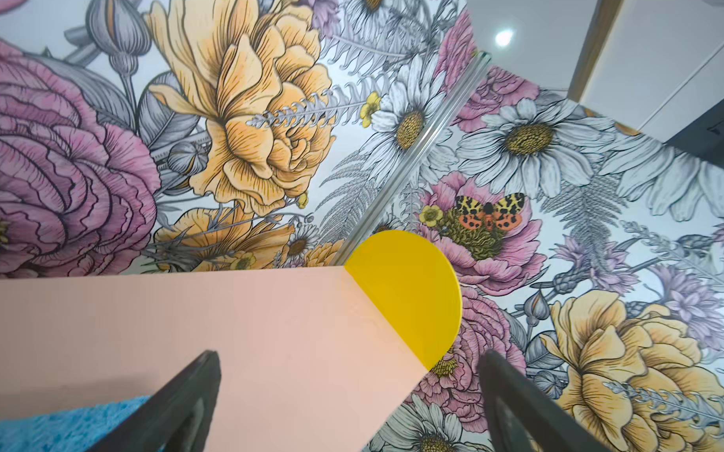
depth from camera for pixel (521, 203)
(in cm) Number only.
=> 64.9
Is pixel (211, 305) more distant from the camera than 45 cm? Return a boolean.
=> False
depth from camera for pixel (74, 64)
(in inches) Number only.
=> 9.3
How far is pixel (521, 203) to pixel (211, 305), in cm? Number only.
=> 66.9
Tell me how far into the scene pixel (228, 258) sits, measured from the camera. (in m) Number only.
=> 0.532
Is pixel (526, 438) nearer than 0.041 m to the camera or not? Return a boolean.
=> False
